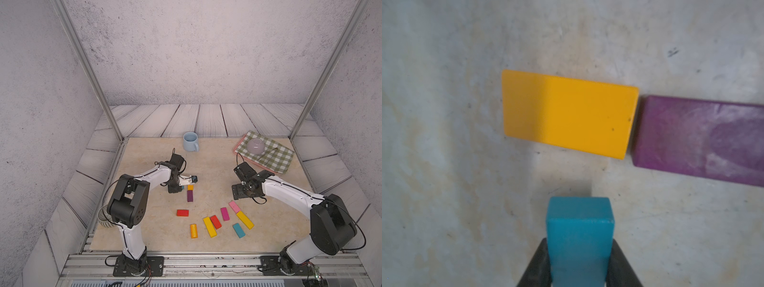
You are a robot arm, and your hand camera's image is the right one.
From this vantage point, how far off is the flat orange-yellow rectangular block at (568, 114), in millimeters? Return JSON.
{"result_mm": 70}
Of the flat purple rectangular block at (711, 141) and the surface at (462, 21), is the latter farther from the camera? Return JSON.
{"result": true}
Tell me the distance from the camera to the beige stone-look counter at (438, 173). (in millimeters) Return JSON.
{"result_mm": 117}
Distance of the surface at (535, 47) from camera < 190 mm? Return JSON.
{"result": true}
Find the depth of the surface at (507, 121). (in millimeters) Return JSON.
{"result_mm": 78}
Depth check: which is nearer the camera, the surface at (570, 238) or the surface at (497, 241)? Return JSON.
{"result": "surface at (570, 238)"}
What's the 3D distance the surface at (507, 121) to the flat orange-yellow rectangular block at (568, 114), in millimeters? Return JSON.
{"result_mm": 30}
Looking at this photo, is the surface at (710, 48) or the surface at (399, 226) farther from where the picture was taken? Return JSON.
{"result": "surface at (399, 226)"}
